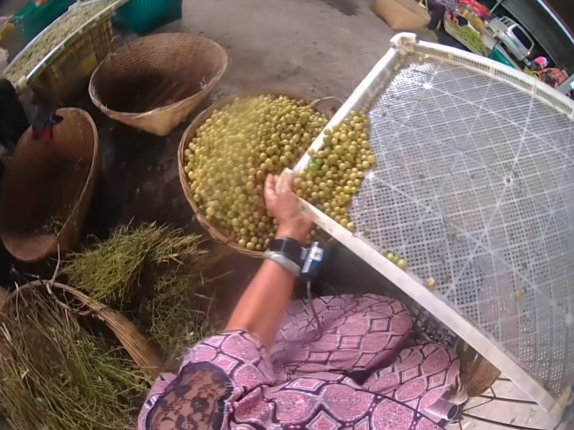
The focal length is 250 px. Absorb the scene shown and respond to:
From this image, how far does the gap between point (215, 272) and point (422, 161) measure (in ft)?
2.016

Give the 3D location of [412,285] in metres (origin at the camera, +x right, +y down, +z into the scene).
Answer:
(0.200, 0.110, 0.343)

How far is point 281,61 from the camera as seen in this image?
108.8 centimetres

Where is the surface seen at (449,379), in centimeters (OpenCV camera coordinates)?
(30.6, 30.5, 30.3)

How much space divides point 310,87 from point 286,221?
3.069 ft

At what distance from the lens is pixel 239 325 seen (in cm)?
32.3

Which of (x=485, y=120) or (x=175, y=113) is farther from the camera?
(x=175, y=113)

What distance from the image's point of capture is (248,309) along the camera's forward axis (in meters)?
0.342

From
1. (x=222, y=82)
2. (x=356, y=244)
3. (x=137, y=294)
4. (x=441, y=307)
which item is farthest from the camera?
(x=222, y=82)

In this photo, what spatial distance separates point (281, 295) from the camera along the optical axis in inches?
14.53

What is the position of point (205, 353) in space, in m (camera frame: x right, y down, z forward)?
(-0.095, 0.157, 0.235)

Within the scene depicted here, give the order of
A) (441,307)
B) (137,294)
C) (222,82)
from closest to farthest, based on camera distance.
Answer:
(441,307), (137,294), (222,82)

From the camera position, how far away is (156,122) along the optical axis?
639 millimetres

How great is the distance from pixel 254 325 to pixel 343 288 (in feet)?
1.555

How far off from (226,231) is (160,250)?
187mm

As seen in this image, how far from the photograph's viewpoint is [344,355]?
1.253 feet

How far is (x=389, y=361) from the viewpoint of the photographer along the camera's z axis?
42.9cm

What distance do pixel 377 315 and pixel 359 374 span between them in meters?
0.177

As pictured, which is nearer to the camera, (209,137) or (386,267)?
(386,267)

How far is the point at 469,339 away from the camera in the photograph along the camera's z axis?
0.255 metres

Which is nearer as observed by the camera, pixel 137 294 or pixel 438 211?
pixel 438 211

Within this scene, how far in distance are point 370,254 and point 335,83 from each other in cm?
115.4

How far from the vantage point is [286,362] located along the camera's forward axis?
0.387 m
